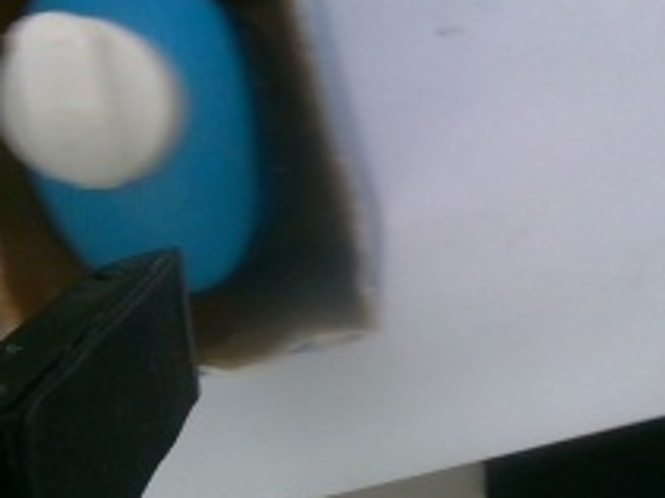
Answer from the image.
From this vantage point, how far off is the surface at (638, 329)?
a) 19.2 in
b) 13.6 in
b
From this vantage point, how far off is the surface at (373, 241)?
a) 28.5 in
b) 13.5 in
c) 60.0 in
b
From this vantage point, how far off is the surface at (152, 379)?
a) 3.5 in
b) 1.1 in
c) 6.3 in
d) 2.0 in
a
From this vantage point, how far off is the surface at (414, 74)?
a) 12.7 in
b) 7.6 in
a
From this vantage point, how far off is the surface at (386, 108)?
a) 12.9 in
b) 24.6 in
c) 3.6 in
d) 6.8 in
a
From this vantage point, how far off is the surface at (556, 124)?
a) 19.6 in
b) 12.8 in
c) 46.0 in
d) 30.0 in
b
